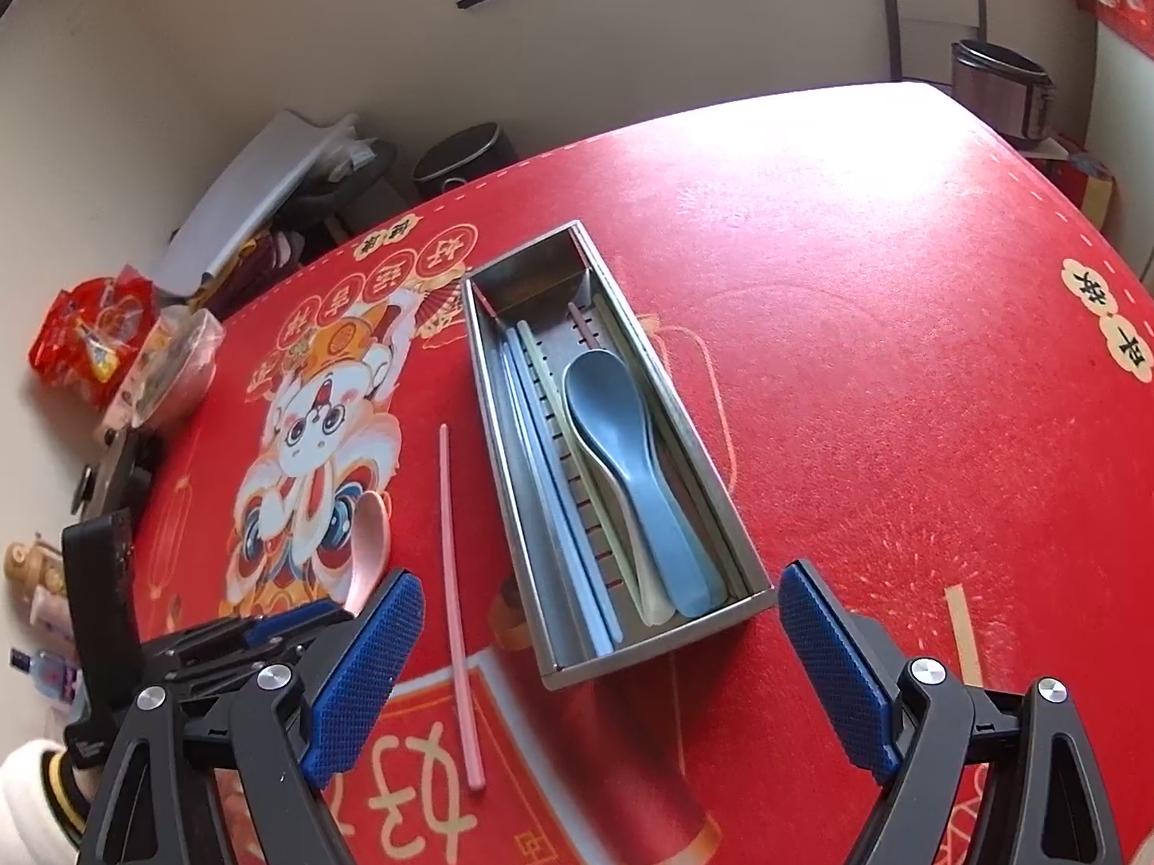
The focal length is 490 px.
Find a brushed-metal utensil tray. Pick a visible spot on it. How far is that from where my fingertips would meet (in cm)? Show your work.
Where the fingertips would meet: at (600, 581), depth ≈ 12.9 cm
Brushed-metal utensil tray: at (531, 284), depth ≈ 34.8 cm
Forward = object depth − fingertip depth = 34.8 − 12.9 = 21.9 cm
Right of the fingertips ≈ -4.9 cm
Down from the fingertips ≈ -15.5 cm
Straight-line distance = √(forward² + right² + down²) = √(21.9² + (-4.9)² + (-15.5)²) = 27.3 cm
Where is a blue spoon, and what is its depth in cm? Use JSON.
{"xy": [602, 396], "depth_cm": 25.6}
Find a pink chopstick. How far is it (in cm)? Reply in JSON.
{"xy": [474, 766], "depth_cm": 19.8}
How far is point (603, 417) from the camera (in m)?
0.253
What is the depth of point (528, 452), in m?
0.274
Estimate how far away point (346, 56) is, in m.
0.794
